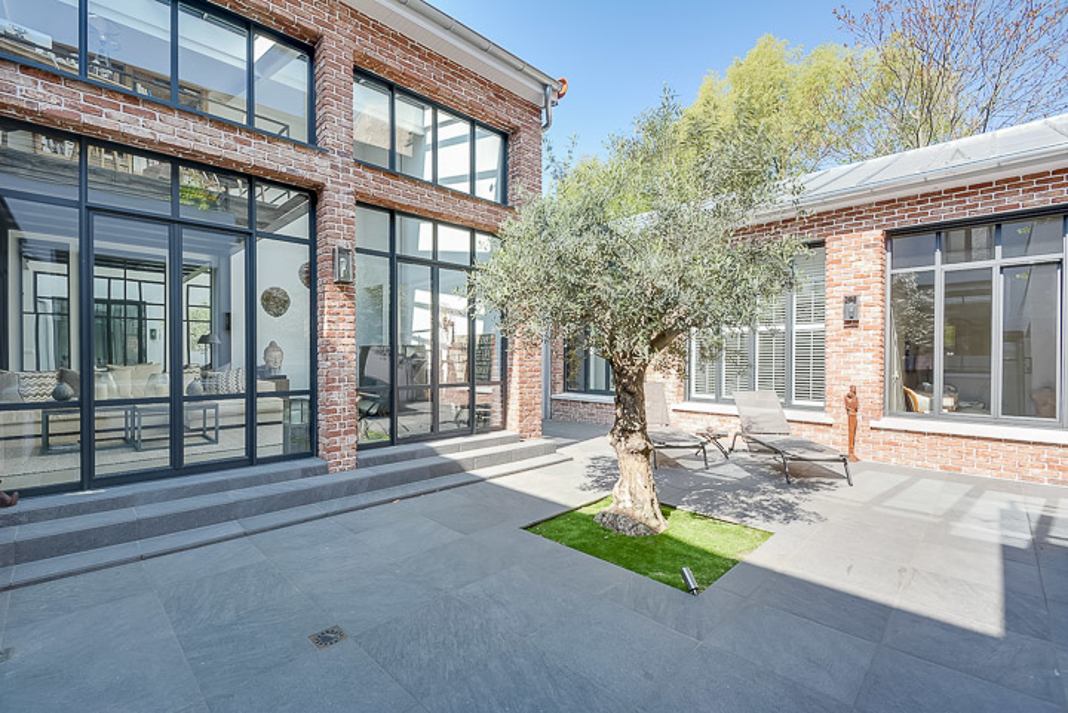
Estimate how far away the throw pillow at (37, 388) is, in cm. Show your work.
Opposite edges: (17, 384), (57, 384)
Actual span ≈ 32.7 cm
Span in pixels = 57 - 17 = 40 px
Focal length ≈ 480 px
Distance = focal length · actual span / span in pixels = 480 · 32.7 / 40 = 392.4 cm
